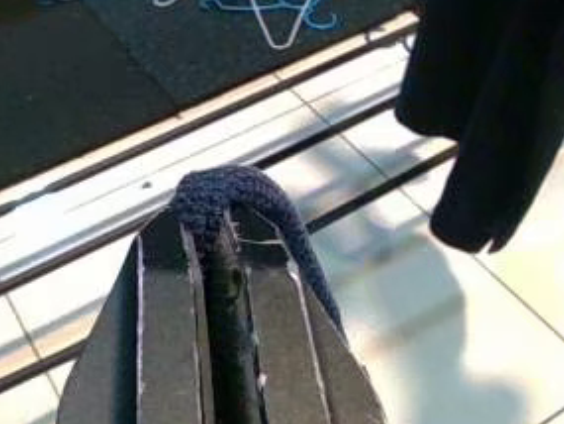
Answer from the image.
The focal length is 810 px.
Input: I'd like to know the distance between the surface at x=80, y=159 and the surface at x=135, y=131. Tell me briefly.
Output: Just about 3.9 inches.
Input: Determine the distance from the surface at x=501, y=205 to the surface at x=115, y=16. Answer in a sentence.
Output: My estimate is 32.6 inches.
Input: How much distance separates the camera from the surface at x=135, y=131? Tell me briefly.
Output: Around 48.2 inches.
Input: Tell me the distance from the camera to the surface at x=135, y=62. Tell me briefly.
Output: 52.2 inches, roughly.
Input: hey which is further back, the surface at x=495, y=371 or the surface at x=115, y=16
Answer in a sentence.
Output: My answer is the surface at x=115, y=16.
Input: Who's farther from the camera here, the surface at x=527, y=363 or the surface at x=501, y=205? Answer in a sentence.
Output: The surface at x=527, y=363 sits farther back.
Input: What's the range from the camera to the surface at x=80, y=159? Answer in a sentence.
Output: It's about 46.5 inches away.
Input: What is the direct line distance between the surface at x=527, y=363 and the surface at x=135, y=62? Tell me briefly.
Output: Just about 29.3 inches.
